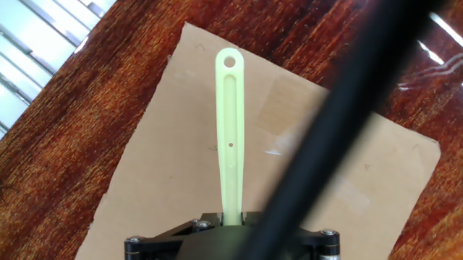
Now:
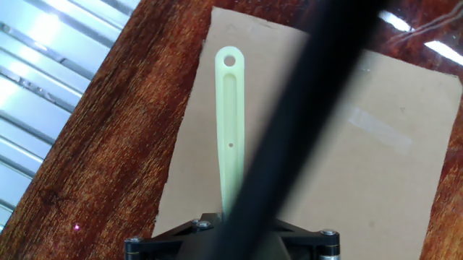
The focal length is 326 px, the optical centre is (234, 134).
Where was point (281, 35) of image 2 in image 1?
[252, 65]
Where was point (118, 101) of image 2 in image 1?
[74, 102]
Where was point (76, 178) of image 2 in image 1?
[22, 169]
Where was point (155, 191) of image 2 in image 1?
[94, 199]
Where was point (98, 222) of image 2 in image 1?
[36, 216]
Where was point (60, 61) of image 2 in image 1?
[27, 52]
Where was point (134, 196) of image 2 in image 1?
[73, 199]
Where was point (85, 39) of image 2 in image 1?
[54, 34]
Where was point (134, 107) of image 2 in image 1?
[88, 111]
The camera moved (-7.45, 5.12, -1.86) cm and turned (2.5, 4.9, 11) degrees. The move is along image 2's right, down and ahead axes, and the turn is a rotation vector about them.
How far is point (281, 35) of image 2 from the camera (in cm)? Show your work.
Same point in image 1: (252, 65)
Lens distortion: small
With the camera's turn undone = (252, 65) rotated by (-2.5, -4.9, -11) degrees = (212, 80)
Shift in x = 212 - 281 = -69 px
Pixels from centre = 212 - 234 = -22 px
Depth = (focal length * move right - pixels from centre * move ahead) / shift = (326 * (-7.45) - (-22) * (-1.86)) / (-69) = (-2428.7 - 40.92) / (-69) = -2469.62 / (-69) = 35.8 cm
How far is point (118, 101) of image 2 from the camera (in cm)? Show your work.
Same point in image 1: (74, 102)
Lens distortion: small
With the camera's turn undone = (74, 102) rotated by (-2.5, -4.9, -11) degrees = (36, 150)
Shift in x = 36 - 118 = -82 px
Pixels from centre = 36 - 234 = -198 px
Depth = (focal length * move right - pixels from centre * move ahead) / shift = (326 * (-7.45) - (-198) * (-1.86)) / (-82) = (-2428.7 - 368.28) / (-82) = -2796.98 / (-82) = 34.1 cm
